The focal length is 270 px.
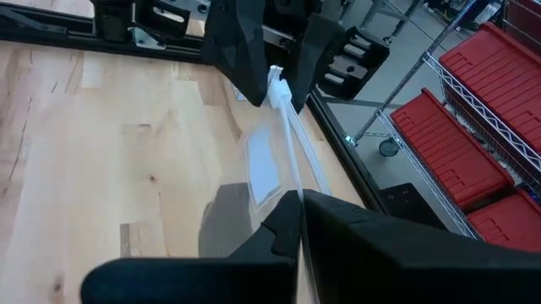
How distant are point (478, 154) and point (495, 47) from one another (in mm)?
420

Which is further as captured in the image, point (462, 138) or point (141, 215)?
point (462, 138)

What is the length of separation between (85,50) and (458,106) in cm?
139.5

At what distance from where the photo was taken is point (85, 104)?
38.4 centimetres

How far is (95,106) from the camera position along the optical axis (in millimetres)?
388

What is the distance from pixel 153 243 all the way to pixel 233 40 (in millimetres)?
235

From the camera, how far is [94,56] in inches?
17.83

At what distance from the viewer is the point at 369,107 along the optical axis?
7.478ft

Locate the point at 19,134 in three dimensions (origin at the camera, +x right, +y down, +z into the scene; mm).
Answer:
(-302, -23, 322)

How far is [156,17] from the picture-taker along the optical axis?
193 millimetres

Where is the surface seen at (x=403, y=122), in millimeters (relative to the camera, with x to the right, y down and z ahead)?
(650, -160, 1350)

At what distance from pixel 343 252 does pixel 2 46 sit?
0.563 metres

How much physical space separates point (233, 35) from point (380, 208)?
0.369 m

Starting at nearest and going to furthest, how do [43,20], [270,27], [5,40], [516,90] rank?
[270,27] < [5,40] < [43,20] < [516,90]

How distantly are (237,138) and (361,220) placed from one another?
397 millimetres

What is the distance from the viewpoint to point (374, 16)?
3.446m

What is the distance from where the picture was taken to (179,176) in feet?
1.195

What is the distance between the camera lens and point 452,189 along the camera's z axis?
1144mm

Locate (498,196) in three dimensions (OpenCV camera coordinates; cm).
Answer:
(90.2, 16.8, 108.0)

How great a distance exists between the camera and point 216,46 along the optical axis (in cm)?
18.4

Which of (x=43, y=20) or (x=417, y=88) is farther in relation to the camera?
(x=417, y=88)

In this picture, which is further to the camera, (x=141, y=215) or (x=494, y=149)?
(x=494, y=149)

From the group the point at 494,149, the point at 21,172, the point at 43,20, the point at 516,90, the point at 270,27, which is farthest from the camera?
the point at 494,149
